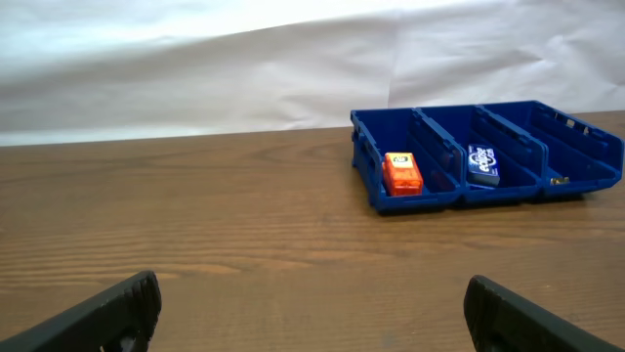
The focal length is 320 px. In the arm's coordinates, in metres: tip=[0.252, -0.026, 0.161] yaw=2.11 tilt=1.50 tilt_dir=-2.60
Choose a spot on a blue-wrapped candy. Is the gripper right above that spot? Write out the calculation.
Blue-wrapped candy: at (484, 163)
Where the gripper would land: below the picture
Offset right in the picture ~ 0.204 m
Offset up in the picture ~ 0.295 m
Picture right, in the arm's axes = (cos(yaw), sin(yaw)) = (cos(2.11), sin(2.11)) = (-0.513, 0.858)
Picture up, in the arm's axes = (-sin(yaw), cos(yaw)) = (-0.858, -0.513)
Move = offset right * picture right + offset up * picture up = 0.204 * (-0.513, 0.858) + 0.295 * (-0.858, -0.513) = (-0.358, 0.024) m
Target = tip + move = (0.252, -0.026) + (-0.358, 0.024) = (-0.106, -0.002) m
Length of the move = sqrt((-0.358)**2 + 0.024**2) = 0.359 m
Lined up (within 0.02 m)? 0.359 >= 0.02, so no
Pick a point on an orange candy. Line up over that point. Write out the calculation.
Orange candy: at (400, 173)
Where the gripper would land: below the picture
Offset right in the picture ~ 0.097 m
Offset up in the picture ~ 0.275 m
Picture right, in the arm's axes = (cos(yaw), sin(yaw)) = (cos(2.11), sin(2.11)) = (-0.513, 0.858)
Picture up, in the arm's axes = (-sin(yaw), cos(yaw)) = (-0.858, -0.513)
Move = offset right * picture right + offset up * picture up = 0.097 * (-0.513, 0.858) + 0.275 * (-0.858, -0.513) = (-0.286, -0.058) m
Target = tip + move = (0.252, -0.026) + (-0.286, -0.058) = (-0.034, -0.084) m
Length of the move = sqrt((-0.286)**2 + (-0.058)**2) = 0.292 m
Lined up to begin with (within 0.02 m)? 0.292 >= 0.02, so no
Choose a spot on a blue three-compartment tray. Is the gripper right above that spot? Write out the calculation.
Blue three-compartment tray: at (410, 203)
Where the gripper would land: below the picture
Offset right in the picture ~ 0.106 m
Offset up in the picture ~ 0.247 m
Picture right, in the arm's axes = (cos(yaw), sin(yaw)) = (cos(2.11), sin(2.11)) = (-0.513, 0.858)
Picture up, in the arm's axes = (-sin(yaw), cos(yaw)) = (-0.858, -0.513)
Move = offset right * picture right + offset up * picture up = 0.106 * (-0.513, 0.858) + 0.247 * (-0.858, -0.513) = (-0.266, -0.036) m
Target = tip + move = (0.252, -0.026) + (-0.266, -0.036) = (-0.014, -0.062) m
Length of the move = sqrt((-0.266)**2 + (-0.036)**2) = 0.268 m
Lined up (within 0.02 m)? 0.268 >= 0.02, so no
